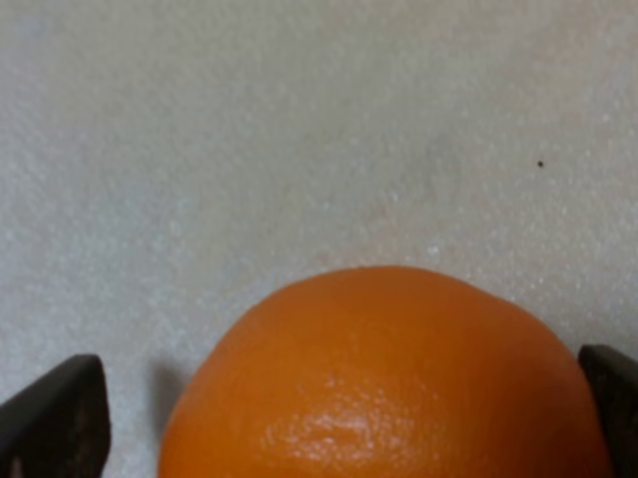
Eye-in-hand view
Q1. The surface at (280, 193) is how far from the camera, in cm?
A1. 13.1 centimeters.

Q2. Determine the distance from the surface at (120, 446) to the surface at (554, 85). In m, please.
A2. 0.128 meters.

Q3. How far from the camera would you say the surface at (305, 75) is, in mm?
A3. 125 millimeters.

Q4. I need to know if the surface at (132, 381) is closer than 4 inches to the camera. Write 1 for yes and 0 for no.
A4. 0

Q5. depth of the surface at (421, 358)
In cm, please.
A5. 8.5 centimeters.

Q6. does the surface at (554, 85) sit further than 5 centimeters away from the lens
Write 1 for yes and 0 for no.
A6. 1

